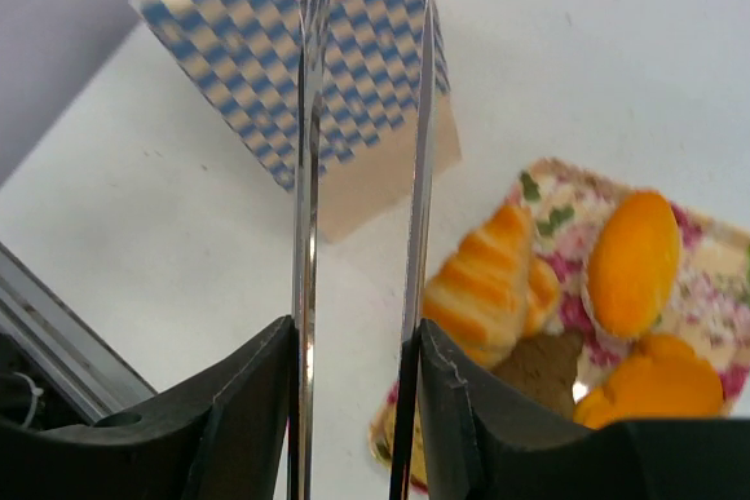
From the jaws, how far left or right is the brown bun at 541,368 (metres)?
Right by 0.119 m
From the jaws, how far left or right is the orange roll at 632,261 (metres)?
Right by 0.184 m
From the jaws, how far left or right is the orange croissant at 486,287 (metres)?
Right by 0.078 m
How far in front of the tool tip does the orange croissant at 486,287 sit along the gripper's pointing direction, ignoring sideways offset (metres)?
0.123 m
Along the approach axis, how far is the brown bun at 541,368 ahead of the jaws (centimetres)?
8.8 cm
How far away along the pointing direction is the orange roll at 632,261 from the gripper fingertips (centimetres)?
14.9 cm
